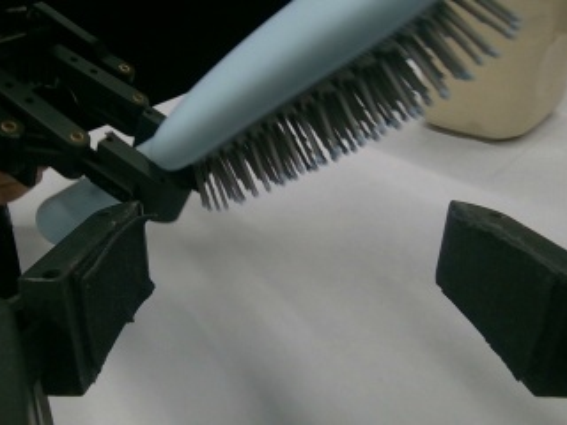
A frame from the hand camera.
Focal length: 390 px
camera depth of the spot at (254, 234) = 24.8 centimetres
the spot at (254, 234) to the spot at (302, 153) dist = 12.1 centimetres
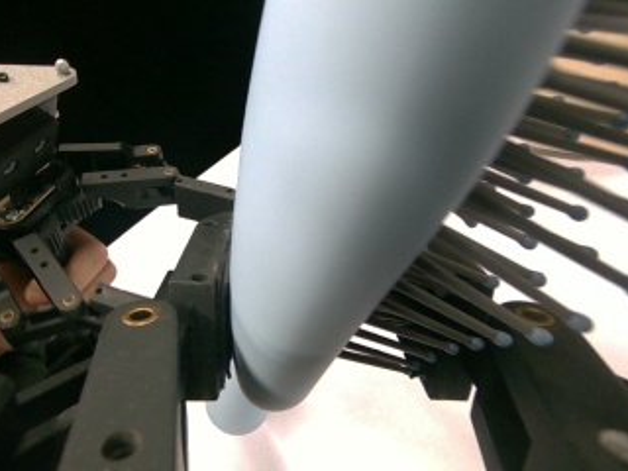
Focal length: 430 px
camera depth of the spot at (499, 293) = 22.1 centimetres
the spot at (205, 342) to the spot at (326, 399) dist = 15.9 centimetres
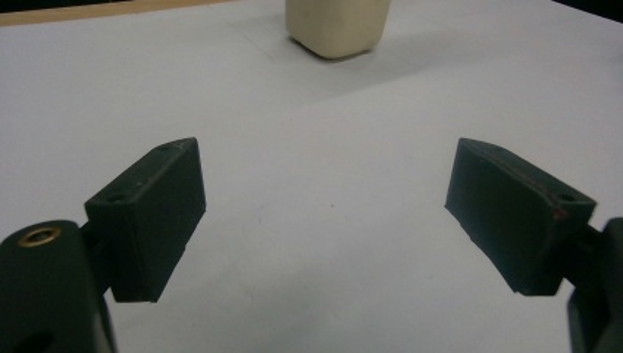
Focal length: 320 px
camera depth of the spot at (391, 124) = 24.6 centimetres
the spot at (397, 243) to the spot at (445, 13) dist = 39.9 centimetres
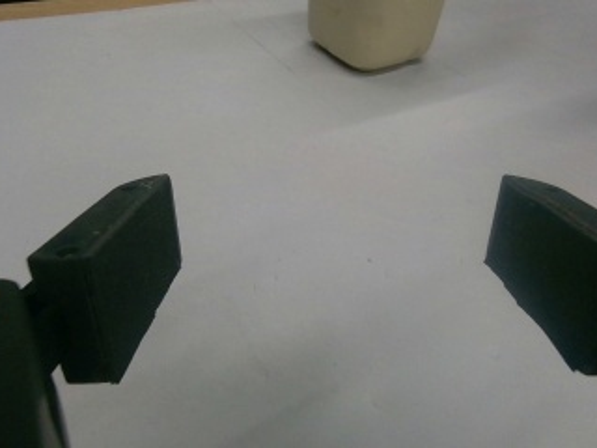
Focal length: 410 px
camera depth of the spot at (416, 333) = 15.5 centimetres
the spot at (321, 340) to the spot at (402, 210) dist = 8.4 centimetres
